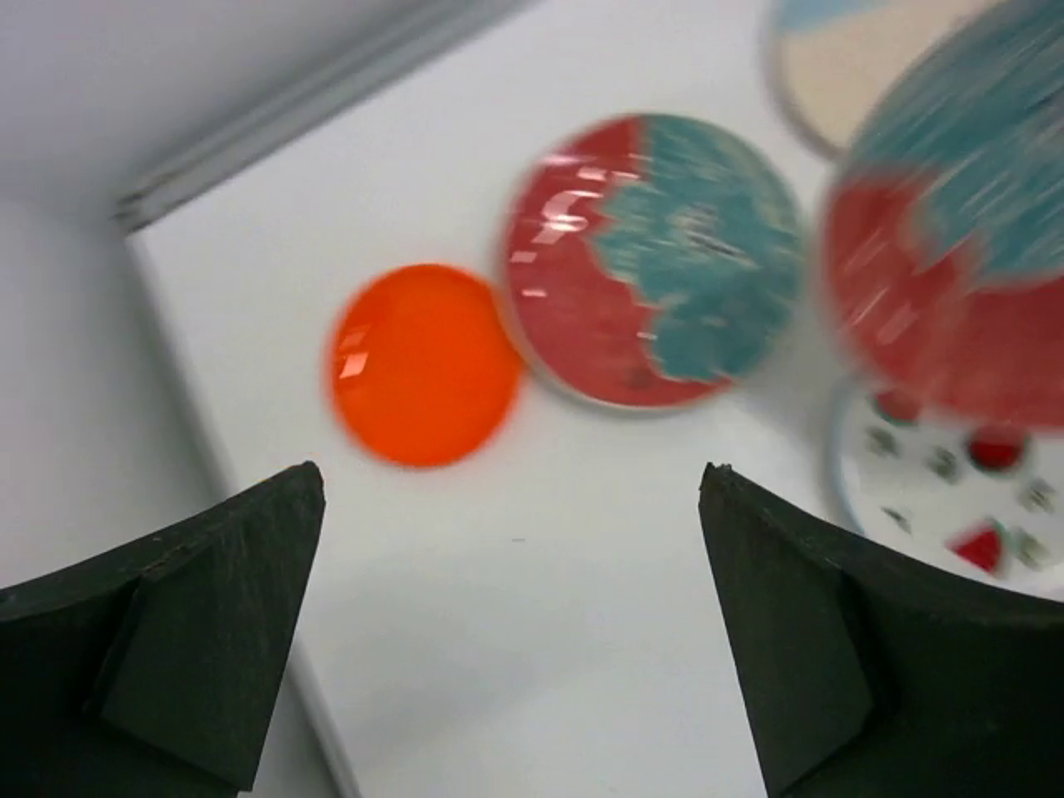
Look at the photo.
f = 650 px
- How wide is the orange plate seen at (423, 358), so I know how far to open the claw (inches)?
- 5.5 in
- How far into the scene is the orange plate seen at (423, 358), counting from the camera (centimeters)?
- 49.1 cm
